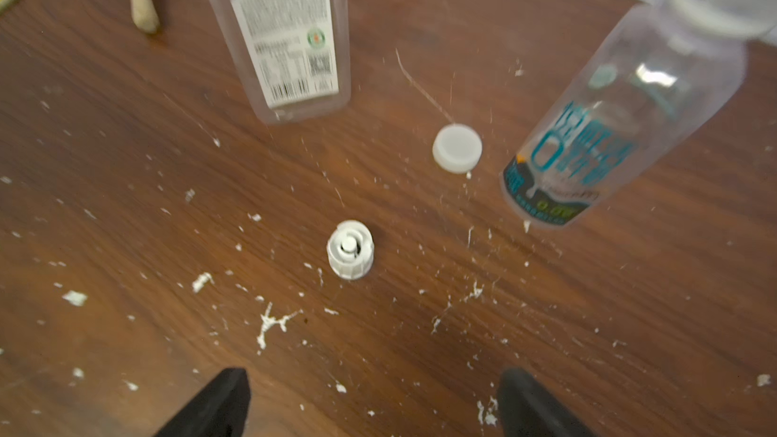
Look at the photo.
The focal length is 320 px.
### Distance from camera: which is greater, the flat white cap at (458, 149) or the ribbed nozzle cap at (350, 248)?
the flat white cap

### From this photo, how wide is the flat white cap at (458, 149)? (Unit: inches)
1.7 inches

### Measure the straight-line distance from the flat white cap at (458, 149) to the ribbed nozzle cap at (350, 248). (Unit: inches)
5.3 inches

